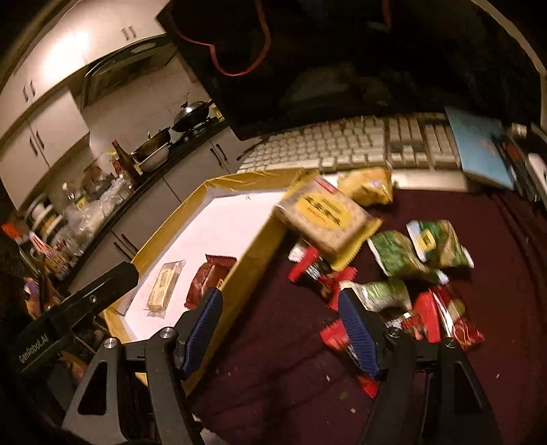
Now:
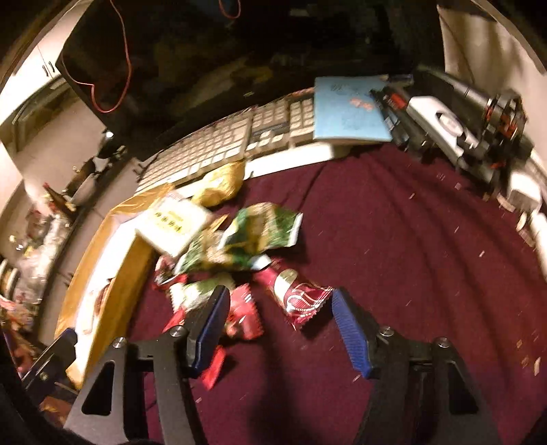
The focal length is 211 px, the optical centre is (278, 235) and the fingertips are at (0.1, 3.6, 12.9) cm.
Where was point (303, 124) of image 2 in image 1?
[441, 150]
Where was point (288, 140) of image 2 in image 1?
[429, 161]
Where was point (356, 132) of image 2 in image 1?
[490, 174]
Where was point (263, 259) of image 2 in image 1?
[442, 275]
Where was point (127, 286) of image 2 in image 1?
[252, 269]
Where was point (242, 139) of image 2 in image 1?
[382, 147]
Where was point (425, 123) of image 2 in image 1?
[537, 180]
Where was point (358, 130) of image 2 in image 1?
[491, 172]
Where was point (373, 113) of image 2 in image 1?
[497, 158]
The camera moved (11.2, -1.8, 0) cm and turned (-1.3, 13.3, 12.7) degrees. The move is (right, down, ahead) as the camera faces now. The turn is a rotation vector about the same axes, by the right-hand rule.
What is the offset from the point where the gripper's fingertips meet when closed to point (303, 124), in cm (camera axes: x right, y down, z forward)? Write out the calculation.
Same point in image 1: (441, 150)
Lens distortion: too large to triangulate
Depth by eye: about 25.3 cm
Right of the camera: about 3.2 cm
Down from the camera: about -14.8 cm
Offset = (right, down, depth) - fingertips = (3.2, -14.8, 25.3) - (0.1, 3.6, 12.9) = (3.1, -18.4, 12.4) cm
Between the fingers? no
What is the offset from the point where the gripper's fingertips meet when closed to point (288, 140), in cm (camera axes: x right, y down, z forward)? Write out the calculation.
Same point in image 1: (429, 161)
Lens distortion: too large to triangulate
Depth by eye: about 25.7 cm
Right of the camera: about 1.2 cm
Down from the camera: about -12.4 cm
Offset = (right, down, depth) - fingertips = (1.2, -12.4, 25.7) - (0.1, 3.6, 12.9) = (1.1, -16.0, 12.8) cm
Between the fingers? no
